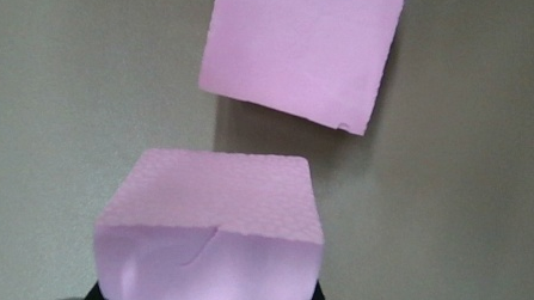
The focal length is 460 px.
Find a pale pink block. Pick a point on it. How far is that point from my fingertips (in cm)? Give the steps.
Where the fingertips would meet: pixel (212, 291), depth ≈ 16.4 cm
Pale pink block: pixel (305, 16), depth ≈ 16.1 cm
Forward = object depth - fingertip depth = 16.1 - 16.4 = -0.3 cm
Right of the fingertips ≈ 3.2 cm
Down from the fingertips ≈ -9.7 cm
Distance = √(forward² + right² + down²) = √((-0.3)² + 3.2² + (-9.7)²) = 10.2 cm
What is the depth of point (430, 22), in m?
0.216
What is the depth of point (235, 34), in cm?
16.5
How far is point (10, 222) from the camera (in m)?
0.252
